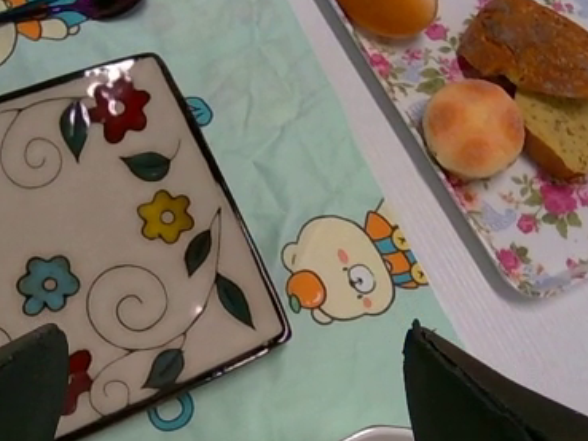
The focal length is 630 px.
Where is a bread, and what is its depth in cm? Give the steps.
Pixel: (518, 40)
Edge pixels: (527, 91), (554, 11)
Size in the image = √((554 − 527)² + (91 − 11)²) = 84 px
Actual size ≈ 5.3 cm
Distance = focal length × actual size / size in the image = 630 × 5.3 / 84 = 39.8 cm
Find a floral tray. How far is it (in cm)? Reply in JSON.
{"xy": [67, 202], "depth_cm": 38.3}
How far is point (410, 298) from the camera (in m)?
0.389
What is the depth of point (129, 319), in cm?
36.4
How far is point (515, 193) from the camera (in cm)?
41.4
